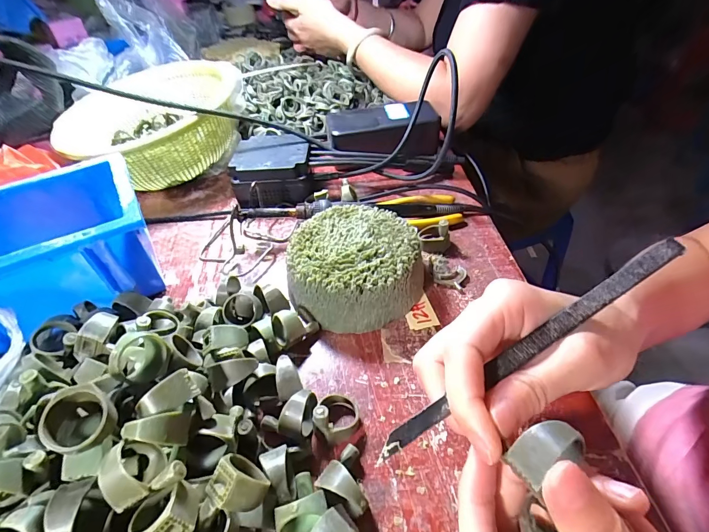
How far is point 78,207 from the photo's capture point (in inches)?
13.10

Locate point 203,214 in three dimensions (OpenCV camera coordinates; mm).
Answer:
(-160, -55, 387)

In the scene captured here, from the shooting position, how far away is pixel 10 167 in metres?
0.300

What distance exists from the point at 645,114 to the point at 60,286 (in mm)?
2006

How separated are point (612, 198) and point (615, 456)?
1889mm

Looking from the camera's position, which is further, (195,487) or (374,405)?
(374,405)

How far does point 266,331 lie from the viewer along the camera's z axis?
0.251 m

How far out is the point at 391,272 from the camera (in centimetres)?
25.8

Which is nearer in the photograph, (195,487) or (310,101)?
(195,487)

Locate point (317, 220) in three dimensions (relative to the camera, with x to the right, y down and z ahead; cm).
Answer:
(-3.0, -3.7, 30.1)

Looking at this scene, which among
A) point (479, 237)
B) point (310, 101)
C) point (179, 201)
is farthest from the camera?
point (310, 101)

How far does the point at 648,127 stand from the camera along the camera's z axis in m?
1.577

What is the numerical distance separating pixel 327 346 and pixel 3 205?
0.953 feet

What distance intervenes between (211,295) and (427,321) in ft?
0.590

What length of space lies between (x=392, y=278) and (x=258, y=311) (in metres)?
0.102

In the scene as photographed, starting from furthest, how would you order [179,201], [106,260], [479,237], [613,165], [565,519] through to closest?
[613,165], [179,201], [479,237], [106,260], [565,519]

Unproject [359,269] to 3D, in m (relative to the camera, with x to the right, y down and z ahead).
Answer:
(0.004, 0.002, 0.258)

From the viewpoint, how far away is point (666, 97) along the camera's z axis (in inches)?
59.17

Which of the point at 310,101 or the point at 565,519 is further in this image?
the point at 310,101

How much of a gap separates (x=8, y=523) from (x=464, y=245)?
0.330 metres

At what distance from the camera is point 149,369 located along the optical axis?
191 millimetres

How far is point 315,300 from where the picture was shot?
0.860 feet

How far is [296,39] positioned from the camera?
1.995ft
